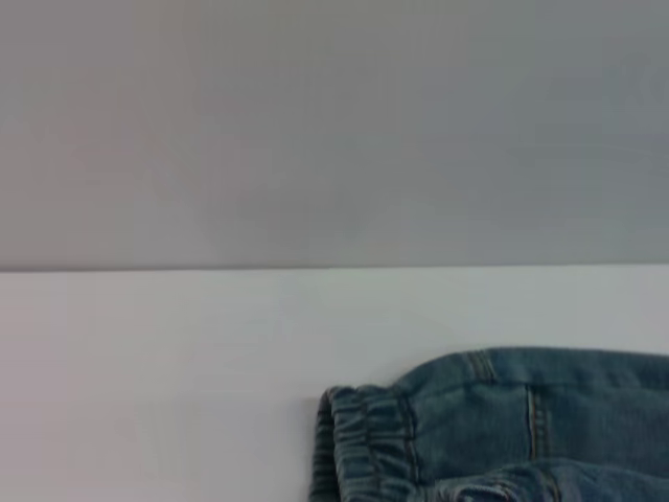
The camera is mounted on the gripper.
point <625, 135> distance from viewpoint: 430 millimeters
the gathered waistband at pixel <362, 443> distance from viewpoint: 369 millimeters
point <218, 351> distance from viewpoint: 439 millimeters
